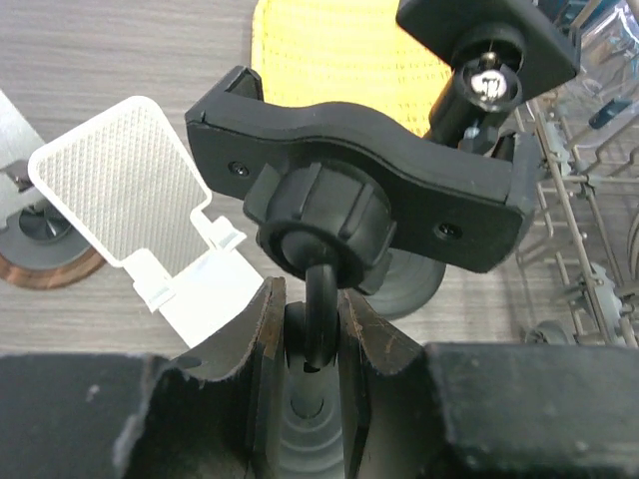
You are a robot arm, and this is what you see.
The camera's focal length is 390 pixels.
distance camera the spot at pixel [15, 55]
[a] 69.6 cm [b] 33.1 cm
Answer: [b]
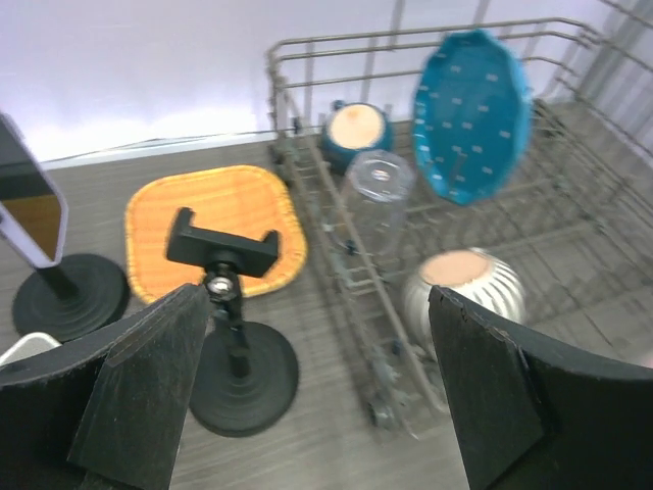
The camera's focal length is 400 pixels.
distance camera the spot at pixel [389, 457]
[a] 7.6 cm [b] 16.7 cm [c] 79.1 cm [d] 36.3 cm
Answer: [d]
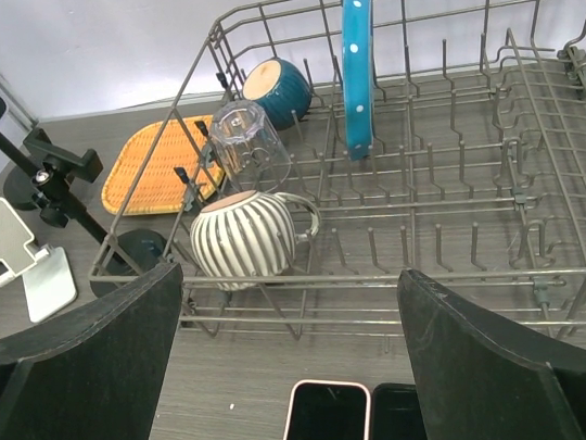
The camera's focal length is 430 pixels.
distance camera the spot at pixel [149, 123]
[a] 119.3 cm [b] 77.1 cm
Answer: [b]
